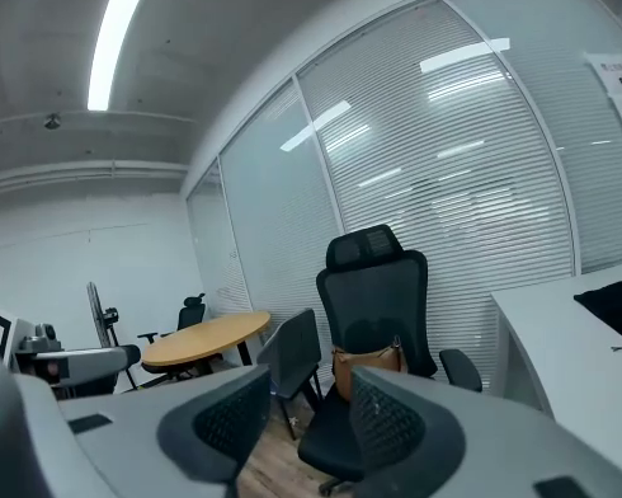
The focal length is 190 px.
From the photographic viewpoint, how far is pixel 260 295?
1592 millimetres

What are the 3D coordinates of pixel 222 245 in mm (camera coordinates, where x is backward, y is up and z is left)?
(-1908, 44, 927)

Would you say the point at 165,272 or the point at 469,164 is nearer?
the point at 469,164

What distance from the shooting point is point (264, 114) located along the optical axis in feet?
4.53

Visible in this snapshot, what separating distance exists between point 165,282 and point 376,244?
2597 millimetres

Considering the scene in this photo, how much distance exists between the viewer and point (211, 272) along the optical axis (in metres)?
2.17

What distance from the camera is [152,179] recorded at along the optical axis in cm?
229.1

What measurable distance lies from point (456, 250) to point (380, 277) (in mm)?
373

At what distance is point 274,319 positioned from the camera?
151.7 cm

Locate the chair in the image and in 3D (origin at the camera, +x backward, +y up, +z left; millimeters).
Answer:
(376, 310), at (-831, -280, -304)

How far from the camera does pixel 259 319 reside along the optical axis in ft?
4.42

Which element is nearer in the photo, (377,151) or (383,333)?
(383,333)

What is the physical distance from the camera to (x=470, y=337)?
712 mm

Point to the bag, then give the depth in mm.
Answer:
(368, 356), 702 mm

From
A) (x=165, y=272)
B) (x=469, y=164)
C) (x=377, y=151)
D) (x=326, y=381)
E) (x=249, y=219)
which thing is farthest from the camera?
(x=165, y=272)

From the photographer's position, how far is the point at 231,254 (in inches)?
71.24

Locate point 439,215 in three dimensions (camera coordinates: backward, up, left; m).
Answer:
(-0.787, 0.162, -0.586)

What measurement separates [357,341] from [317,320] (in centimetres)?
45.9

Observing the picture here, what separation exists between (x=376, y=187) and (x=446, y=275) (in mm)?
547
